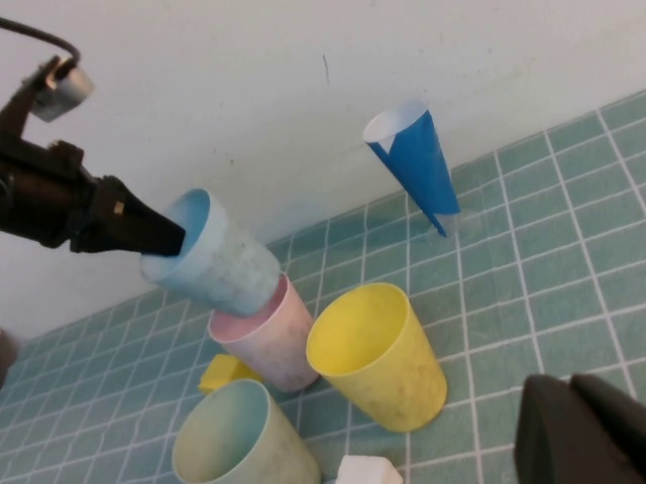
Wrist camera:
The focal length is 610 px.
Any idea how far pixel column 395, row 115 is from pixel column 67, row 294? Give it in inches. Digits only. 22.6
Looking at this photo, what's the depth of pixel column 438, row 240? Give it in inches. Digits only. 23.1
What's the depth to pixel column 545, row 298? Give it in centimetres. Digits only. 46.6
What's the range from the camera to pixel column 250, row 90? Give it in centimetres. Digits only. 64.7
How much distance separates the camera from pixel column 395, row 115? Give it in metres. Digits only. 0.539
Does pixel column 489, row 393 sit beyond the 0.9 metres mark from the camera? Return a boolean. false
